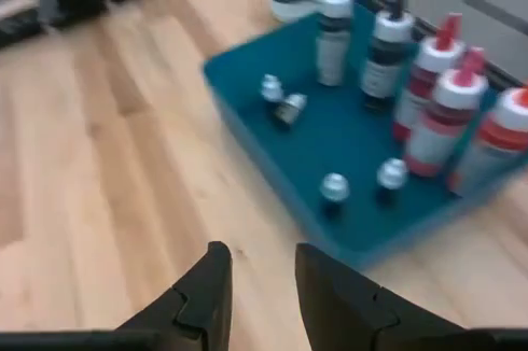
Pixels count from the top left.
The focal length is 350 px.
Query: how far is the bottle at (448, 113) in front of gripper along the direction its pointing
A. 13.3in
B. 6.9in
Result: B. 6.9in
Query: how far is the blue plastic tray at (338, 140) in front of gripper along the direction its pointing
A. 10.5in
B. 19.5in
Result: A. 10.5in
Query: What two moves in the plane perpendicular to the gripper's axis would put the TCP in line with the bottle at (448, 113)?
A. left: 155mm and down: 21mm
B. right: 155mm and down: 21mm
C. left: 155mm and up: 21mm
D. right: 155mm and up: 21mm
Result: D. right: 155mm and up: 21mm
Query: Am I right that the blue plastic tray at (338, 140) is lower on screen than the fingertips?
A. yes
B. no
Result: B. no
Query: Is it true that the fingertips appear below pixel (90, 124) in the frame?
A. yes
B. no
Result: A. yes
